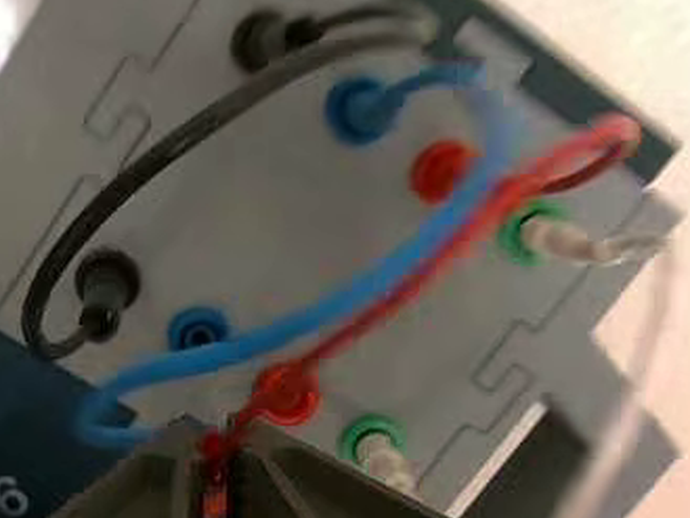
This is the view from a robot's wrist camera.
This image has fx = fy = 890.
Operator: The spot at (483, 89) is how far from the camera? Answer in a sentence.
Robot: Its depth is about 18.7 centimeters.
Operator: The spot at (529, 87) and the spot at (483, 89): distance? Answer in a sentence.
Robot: It comes to 1.0 centimeters.
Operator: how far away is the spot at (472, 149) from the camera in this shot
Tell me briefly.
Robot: Looks like 18.9 centimeters.
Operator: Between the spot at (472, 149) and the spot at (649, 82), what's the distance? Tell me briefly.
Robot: Around 12.2 centimeters, point to point.
